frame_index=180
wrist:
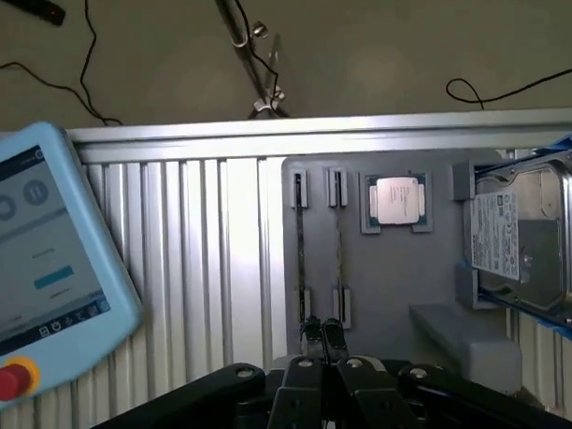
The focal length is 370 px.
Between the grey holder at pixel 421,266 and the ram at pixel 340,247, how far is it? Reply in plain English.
The grey holder at pixel 421,266 lies at a distance from the ram at pixel 340,247 of about 7.7 cm.

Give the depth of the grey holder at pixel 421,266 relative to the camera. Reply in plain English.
Looking through the camera, the grey holder at pixel 421,266 is about 34.2 cm away.

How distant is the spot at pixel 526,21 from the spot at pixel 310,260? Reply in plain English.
A string stretched from the spot at pixel 310,260 to the spot at pixel 526,21 would measure 127.0 cm.

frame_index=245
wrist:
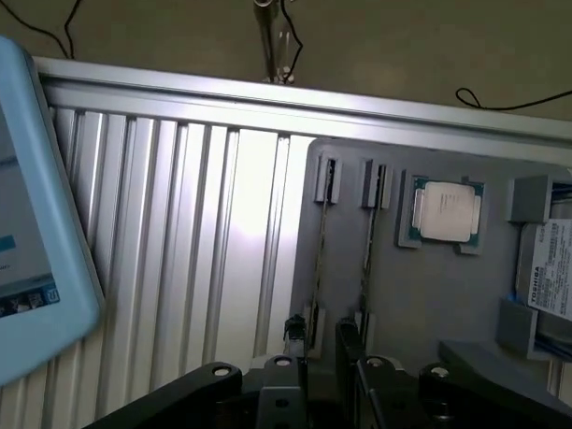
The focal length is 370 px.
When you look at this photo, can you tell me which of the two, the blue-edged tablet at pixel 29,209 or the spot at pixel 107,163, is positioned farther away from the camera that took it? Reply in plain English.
Comparing how far the blue-edged tablet at pixel 29,209 and the spot at pixel 107,163 are from the camera, the farther is the spot at pixel 107,163.

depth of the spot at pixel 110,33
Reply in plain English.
The spot at pixel 110,33 appears at a camera distance of 110.7 cm.

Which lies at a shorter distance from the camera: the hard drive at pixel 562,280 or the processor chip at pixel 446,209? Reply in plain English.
Comparing how far the hard drive at pixel 562,280 and the processor chip at pixel 446,209 are from the camera, the nearer is the hard drive.

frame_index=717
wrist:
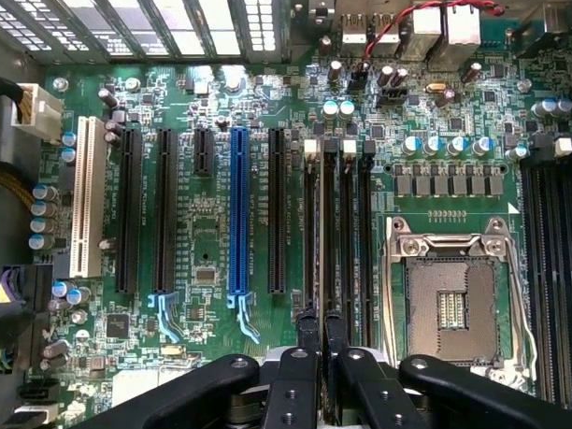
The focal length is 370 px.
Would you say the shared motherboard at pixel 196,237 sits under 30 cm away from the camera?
yes

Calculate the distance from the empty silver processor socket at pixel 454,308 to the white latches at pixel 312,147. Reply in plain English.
A straight line from the empty silver processor socket at pixel 454,308 to the white latches at pixel 312,147 would be 11.6 cm long.

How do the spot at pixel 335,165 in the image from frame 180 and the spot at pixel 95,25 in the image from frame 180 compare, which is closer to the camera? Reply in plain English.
Between the spot at pixel 95,25 in the image from frame 180 and the spot at pixel 335,165 in the image from frame 180, the nearer to the camera turns out to be the spot at pixel 335,165 in the image from frame 180.

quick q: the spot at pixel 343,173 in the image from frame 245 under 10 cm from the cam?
no

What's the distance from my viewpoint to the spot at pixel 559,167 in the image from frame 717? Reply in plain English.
The range from the camera to the spot at pixel 559,167 in the image from frame 717 is 20.2 cm.

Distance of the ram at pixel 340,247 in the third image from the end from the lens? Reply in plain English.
The ram at pixel 340,247 in the third image from the end has a depth from the camera of 34.6 cm.

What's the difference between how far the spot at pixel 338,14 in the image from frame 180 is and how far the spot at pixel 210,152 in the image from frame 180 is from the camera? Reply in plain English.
The difference in camera distance, the spot at pixel 338,14 in the image from frame 180 minus the spot at pixel 210,152 in the image from frame 180, is 82.8 cm.

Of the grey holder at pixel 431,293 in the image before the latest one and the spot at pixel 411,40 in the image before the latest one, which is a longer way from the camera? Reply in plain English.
Out of the grey holder at pixel 431,293 in the image before the latest one and the spot at pixel 411,40 in the image before the latest one, the one further from the camera is the spot at pixel 411,40 in the image before the latest one.

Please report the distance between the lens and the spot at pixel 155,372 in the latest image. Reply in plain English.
The spot at pixel 155,372 in the latest image lies at roughly 19.3 cm from the camera.

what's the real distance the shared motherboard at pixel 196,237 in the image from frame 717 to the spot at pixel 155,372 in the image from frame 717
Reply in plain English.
Straight-line distance, the shared motherboard at pixel 196,237 in the image from frame 717 to the spot at pixel 155,372 in the image from frame 717: 7.4 cm.

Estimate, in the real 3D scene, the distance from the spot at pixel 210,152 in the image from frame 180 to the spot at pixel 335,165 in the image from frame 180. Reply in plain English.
Straight-line distance, the spot at pixel 210,152 in the image from frame 180 to the spot at pixel 335,165 in the image from frame 180: 12.1 cm.

